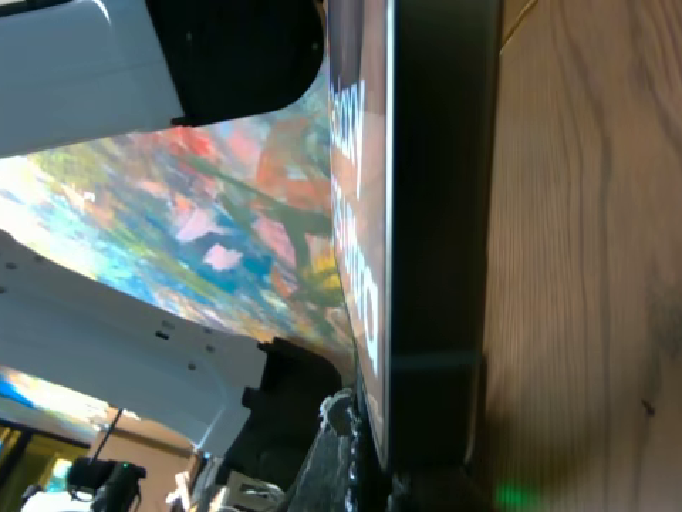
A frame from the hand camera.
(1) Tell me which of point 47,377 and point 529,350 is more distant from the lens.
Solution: point 529,350
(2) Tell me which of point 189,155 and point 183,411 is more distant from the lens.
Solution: point 189,155
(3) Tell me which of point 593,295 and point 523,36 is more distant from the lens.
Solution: point 523,36
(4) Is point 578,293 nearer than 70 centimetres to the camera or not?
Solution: yes
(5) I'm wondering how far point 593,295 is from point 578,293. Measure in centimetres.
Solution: 1.4 centimetres
